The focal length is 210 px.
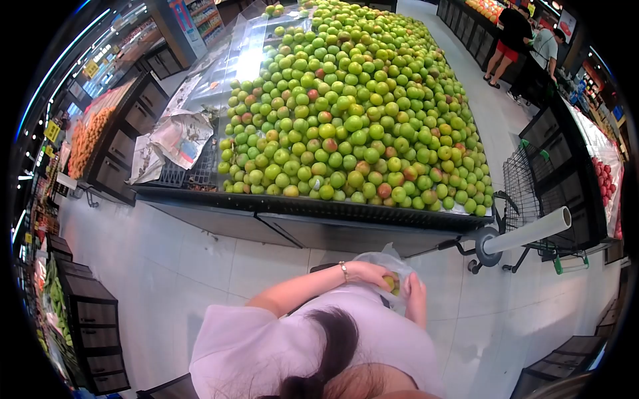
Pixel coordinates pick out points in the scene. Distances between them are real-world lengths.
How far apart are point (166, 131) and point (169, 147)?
0.302 feet

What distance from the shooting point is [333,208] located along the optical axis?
575 mm

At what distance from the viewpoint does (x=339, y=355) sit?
163 mm

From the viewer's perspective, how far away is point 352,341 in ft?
0.59

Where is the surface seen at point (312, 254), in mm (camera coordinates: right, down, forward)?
(-70, 323, 1365)

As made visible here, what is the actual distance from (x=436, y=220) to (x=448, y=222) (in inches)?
1.97

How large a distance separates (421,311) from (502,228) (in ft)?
3.34

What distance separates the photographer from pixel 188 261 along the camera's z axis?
132.6cm

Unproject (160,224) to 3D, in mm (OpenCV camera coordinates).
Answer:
(-1496, 167, 1449)

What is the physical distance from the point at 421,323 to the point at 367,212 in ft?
1.09

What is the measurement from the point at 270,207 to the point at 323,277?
0.29 meters

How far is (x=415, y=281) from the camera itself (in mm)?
367

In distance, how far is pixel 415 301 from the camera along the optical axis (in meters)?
0.35

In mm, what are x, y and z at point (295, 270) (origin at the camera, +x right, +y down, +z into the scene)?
(-191, 443, 1367)

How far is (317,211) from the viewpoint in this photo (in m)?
0.62

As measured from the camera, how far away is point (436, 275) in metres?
1.19

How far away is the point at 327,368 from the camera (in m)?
0.15
